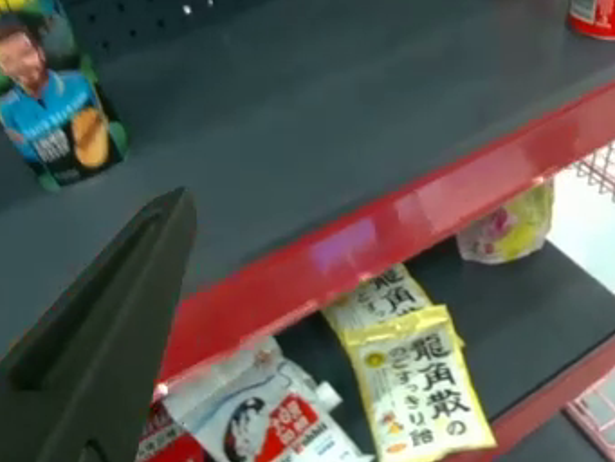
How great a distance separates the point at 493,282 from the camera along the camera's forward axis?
763 millimetres

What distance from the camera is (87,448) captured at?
8.4cm

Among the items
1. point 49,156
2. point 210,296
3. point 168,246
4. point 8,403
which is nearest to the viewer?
point 8,403

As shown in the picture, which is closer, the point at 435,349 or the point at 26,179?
the point at 26,179

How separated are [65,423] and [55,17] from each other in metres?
0.32

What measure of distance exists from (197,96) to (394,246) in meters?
0.20

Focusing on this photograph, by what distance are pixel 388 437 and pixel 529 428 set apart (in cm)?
17.3

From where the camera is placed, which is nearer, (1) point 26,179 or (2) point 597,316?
(1) point 26,179

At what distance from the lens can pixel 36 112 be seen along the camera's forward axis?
1.184 feet

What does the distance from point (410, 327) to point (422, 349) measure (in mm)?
37

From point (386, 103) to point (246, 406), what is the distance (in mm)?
411

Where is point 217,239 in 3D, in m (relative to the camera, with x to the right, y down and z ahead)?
(-0.047, 0.005, 0.326)

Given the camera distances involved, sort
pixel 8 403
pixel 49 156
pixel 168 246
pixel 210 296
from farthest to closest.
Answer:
1. pixel 49 156
2. pixel 210 296
3. pixel 168 246
4. pixel 8 403

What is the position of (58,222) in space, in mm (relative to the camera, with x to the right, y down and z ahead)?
(-147, -5, 374)

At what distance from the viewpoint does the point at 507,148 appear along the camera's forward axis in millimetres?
340

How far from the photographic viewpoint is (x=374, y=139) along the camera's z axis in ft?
1.17

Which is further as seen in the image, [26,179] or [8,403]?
[26,179]

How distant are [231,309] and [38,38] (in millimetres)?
182

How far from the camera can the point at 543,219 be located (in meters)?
0.76

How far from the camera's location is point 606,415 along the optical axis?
3.485 feet

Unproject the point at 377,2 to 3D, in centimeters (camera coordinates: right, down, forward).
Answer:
(6.1, -19.5, 50.0)

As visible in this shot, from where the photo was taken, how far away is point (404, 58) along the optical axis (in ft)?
1.38

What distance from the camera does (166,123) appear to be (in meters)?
0.43
